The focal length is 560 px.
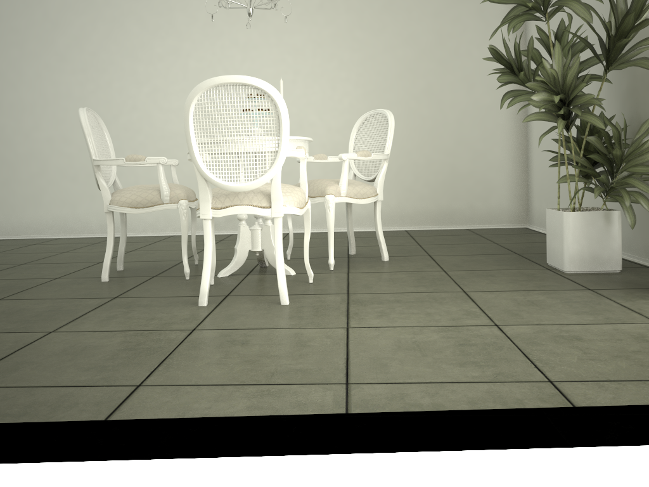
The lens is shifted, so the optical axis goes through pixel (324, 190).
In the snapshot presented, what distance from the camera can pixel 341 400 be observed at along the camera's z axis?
151 cm

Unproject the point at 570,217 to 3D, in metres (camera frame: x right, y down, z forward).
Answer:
(1.40, 0.15, 3.20)

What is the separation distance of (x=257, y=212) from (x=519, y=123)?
12.8 feet

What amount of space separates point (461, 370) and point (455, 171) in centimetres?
418

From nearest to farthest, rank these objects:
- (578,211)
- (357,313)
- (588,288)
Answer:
(357,313) < (588,288) < (578,211)

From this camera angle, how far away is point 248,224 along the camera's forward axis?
5.84 metres

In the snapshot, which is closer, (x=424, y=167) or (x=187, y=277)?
(x=187, y=277)

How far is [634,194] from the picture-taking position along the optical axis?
3.13 meters

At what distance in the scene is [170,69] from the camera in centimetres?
582

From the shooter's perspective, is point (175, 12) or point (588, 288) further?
point (175, 12)

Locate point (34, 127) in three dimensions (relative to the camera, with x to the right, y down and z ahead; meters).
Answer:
(-3.06, -0.67, 5.90)

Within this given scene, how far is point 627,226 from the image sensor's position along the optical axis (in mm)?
3666

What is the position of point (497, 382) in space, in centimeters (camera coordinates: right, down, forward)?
(50, 55, 161)

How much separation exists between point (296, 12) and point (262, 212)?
12.0 ft

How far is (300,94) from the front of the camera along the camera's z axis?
18.9 ft

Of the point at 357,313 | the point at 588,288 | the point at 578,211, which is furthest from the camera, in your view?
the point at 578,211

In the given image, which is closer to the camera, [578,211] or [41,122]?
[578,211]

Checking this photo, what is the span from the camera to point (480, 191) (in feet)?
18.8

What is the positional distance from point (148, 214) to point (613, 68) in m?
4.54

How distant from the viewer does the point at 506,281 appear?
302 cm

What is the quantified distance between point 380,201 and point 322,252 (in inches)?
29.9

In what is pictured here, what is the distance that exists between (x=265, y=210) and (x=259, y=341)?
0.74 meters

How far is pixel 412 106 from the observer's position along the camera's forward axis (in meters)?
5.72
